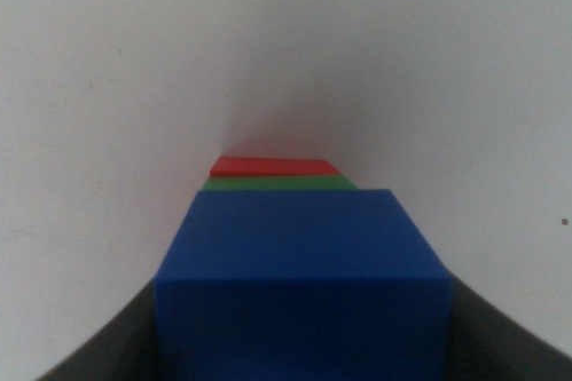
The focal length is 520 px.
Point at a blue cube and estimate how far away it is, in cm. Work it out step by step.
Pixel: (303, 284)
Edge pixels: (155, 286), (450, 284)
Span in pixels = √((450 - 155)² + (286 - 284)²) = 295 px
Actual span ≈ 5.8 cm
Depth = focal length · actual span / span in pixels = 520 · 5.8 / 295 = 10.2 cm
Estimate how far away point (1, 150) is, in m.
0.233
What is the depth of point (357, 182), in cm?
25.1
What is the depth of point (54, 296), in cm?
24.2
